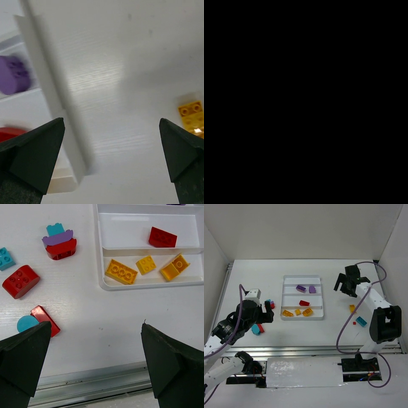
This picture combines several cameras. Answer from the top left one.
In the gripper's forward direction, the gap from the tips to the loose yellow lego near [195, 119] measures 1.9 inches.
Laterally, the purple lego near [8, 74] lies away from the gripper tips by 6.3 inches left.
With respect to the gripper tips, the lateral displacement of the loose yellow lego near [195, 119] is 4.4 inches right.
